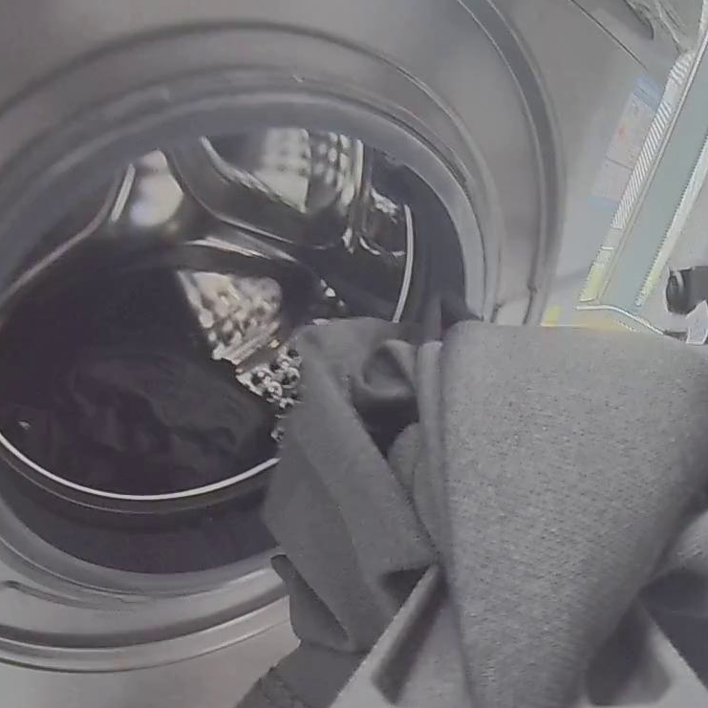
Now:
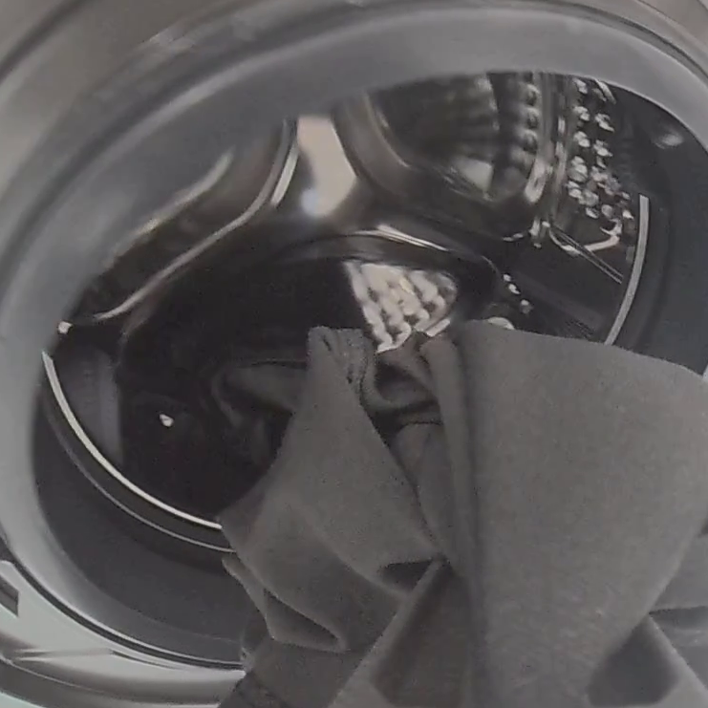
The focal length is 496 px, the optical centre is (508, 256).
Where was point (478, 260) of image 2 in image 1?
[298, 266]
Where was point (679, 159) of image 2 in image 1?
[410, 180]
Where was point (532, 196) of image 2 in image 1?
[343, 208]
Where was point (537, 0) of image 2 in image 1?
[279, 90]
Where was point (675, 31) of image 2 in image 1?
[382, 98]
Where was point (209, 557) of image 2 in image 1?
[67, 519]
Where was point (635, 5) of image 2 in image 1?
[350, 85]
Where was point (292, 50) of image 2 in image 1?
[132, 128]
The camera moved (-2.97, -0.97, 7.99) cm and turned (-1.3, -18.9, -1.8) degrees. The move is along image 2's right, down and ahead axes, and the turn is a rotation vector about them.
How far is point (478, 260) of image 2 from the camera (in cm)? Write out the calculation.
Same point in image 1: (298, 266)
Lens distortion: too large to triangulate
Depth ≈ 52.5 cm
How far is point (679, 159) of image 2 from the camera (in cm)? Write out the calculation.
Same point in image 1: (410, 180)
Lens distortion: too large to triangulate
Depth ≈ 18.4 cm
